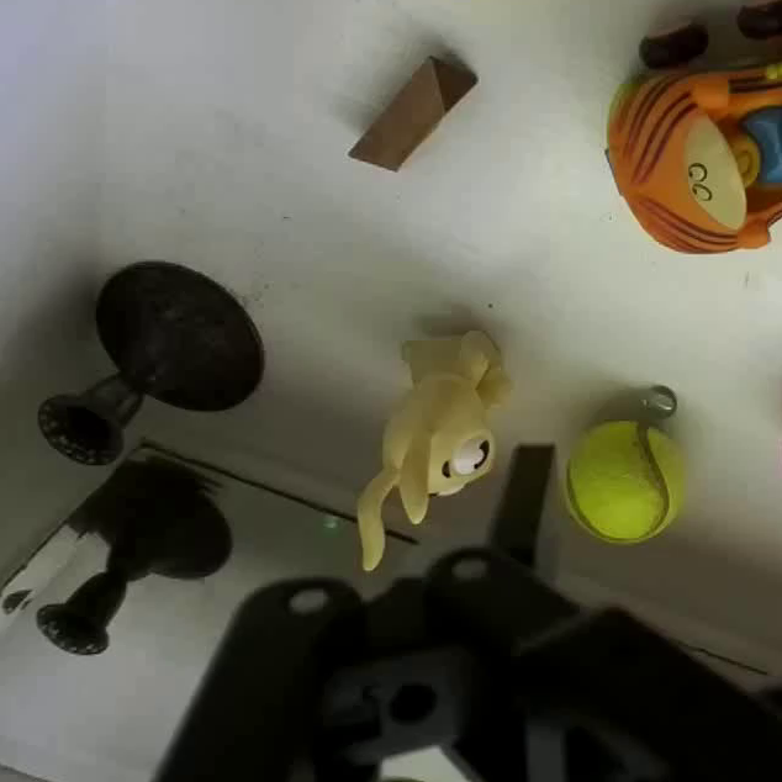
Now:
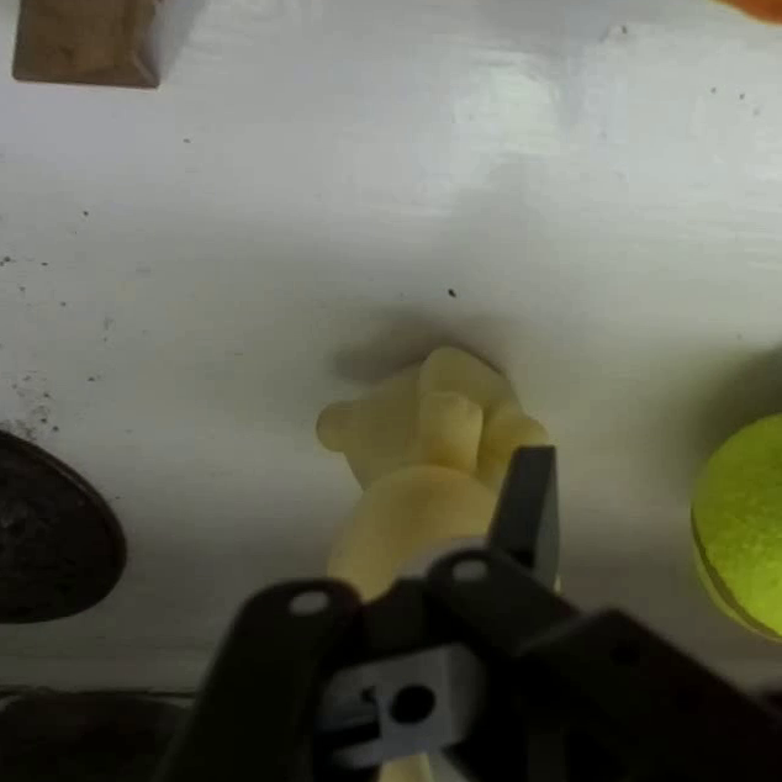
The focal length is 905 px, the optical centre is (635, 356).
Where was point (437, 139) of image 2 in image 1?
[510, 234]
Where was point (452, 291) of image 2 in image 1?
[490, 305]
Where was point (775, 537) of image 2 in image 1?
[603, 472]
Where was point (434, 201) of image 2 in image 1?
[499, 260]
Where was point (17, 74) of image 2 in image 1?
[350, 154]
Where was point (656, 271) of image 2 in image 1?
[592, 329]
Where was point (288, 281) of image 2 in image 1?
[414, 273]
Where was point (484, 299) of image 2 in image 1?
[504, 313]
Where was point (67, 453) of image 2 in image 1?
[259, 319]
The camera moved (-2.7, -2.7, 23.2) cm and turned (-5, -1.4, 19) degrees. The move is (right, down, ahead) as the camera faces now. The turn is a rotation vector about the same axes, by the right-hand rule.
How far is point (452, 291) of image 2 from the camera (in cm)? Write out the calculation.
In image 1: (490, 305)
Lens distortion: small
Corrected for the turn = (490, 305) rotated by (5, 1.4, -19) degrees = (490, 274)
Parallax in x = 490 - 452 = 38 px
Pixels from centre = 490 - 635 = -145 px
Depth = (focal length * move right - pixels from centre * move ahead) / parallax = (905 * (-2.7) - (-145) * 23.2) / 38 = (-2443.5 - (-3364)) / 38 = 920.5 / 38 = 24.2 cm
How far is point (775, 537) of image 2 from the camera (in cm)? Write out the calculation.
In image 1: (603, 472)
Lens distortion: small
Corrected for the turn = (603, 472) rotated by (5, 1.4, -19) degrees = (651, 394)
Parallax in y = 394 - 537 = -143 px
Pixels from centre = 394 - 356 = 38 px
Depth = (focal length * move down - pixels from centre * move ahead) / parallax = (905 * (-2.7) - 38 * 23.2) / (-143) = (-2443.5 - 881.6) / (-143) = -3325.1 / (-143) = 23.3 cm
